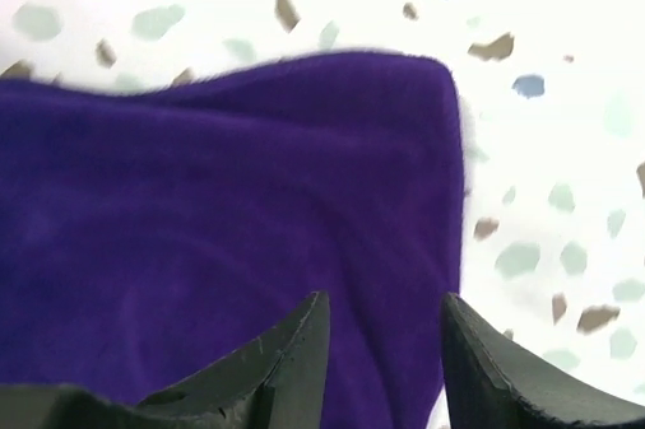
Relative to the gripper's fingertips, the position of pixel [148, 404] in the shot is lower.
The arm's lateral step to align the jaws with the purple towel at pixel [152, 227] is 10.7 cm to the left.
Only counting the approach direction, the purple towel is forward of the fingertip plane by 7.1 cm.
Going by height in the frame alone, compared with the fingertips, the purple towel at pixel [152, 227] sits higher.
